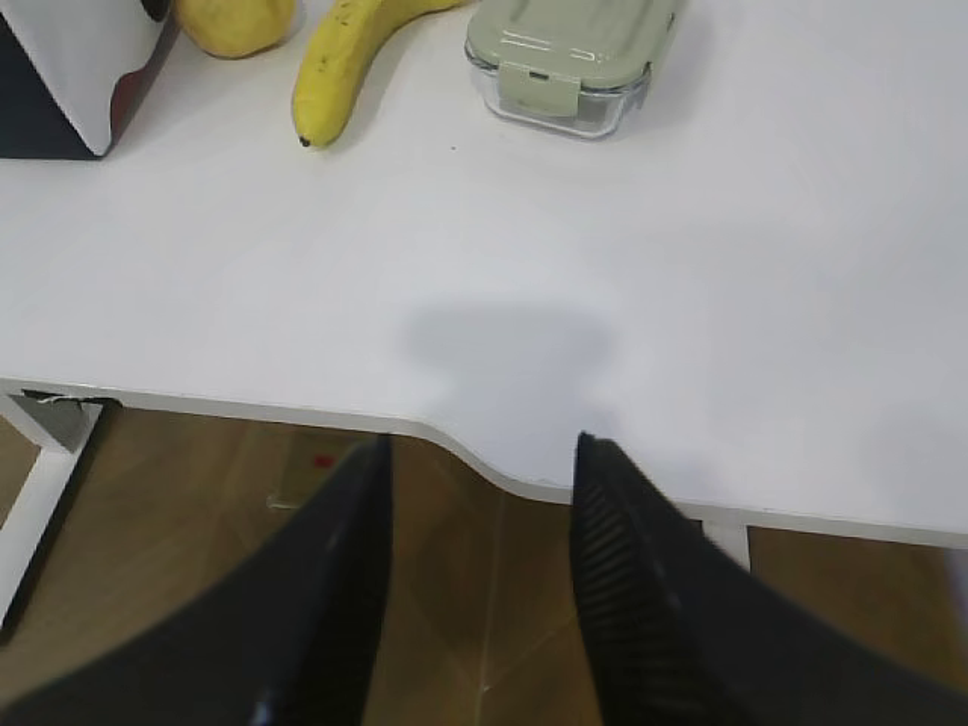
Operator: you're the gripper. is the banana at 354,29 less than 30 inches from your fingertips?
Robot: yep
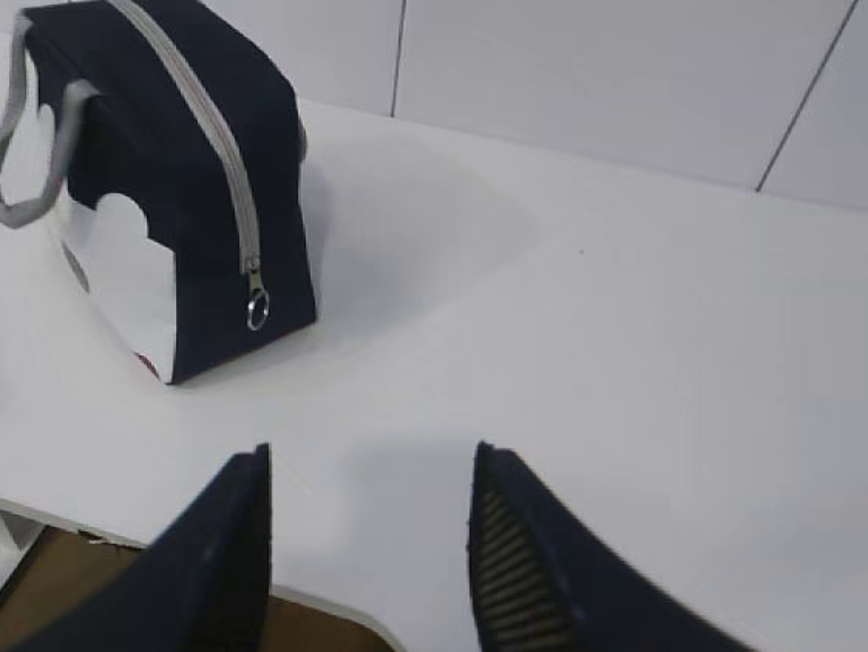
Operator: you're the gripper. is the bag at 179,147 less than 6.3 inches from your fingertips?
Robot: nope
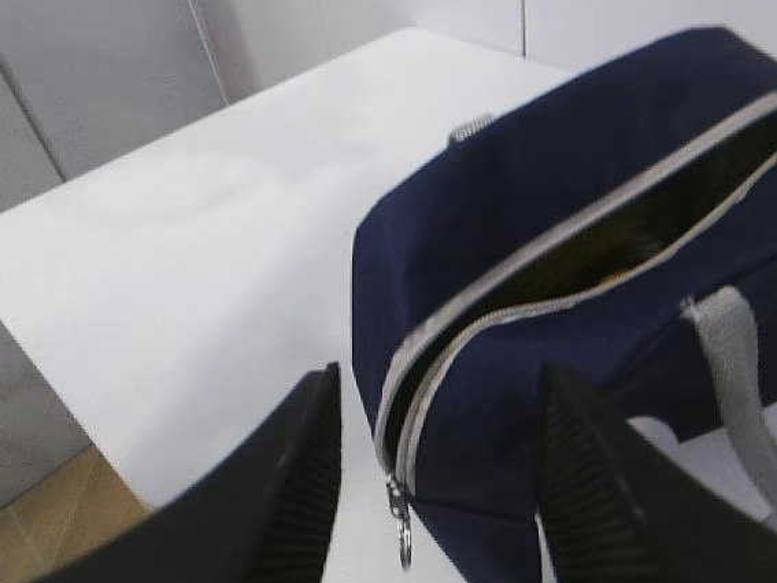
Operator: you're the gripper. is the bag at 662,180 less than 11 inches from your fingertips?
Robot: yep
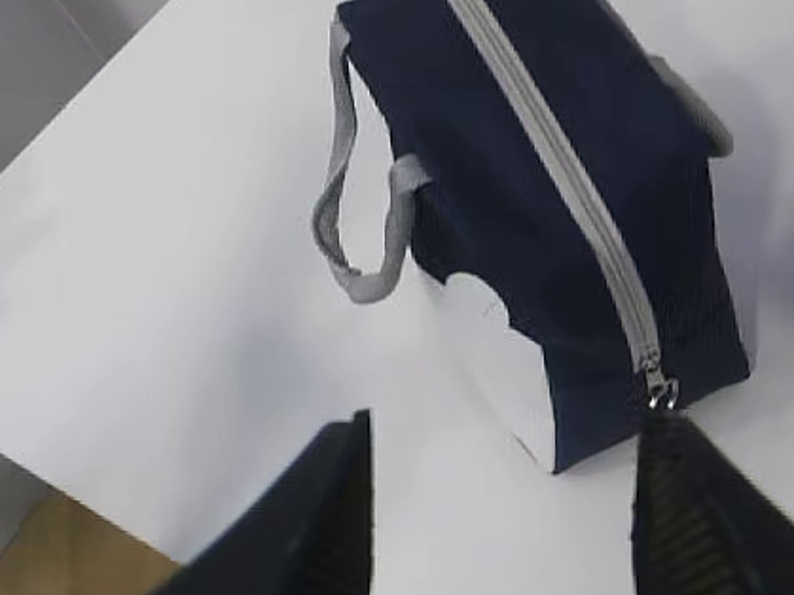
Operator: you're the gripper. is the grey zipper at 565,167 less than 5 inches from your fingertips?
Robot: nope
